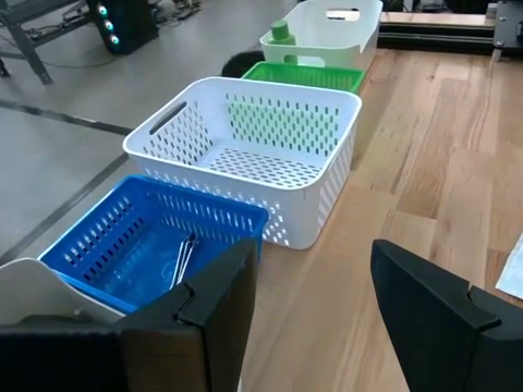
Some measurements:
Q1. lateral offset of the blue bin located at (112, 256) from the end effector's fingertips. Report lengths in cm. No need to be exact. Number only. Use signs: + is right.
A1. -17

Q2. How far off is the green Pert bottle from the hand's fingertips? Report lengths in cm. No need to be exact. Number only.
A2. 43

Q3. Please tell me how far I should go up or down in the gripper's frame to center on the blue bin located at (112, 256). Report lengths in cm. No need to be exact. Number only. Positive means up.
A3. -10

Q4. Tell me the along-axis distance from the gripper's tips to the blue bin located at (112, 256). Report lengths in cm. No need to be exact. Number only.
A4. 19

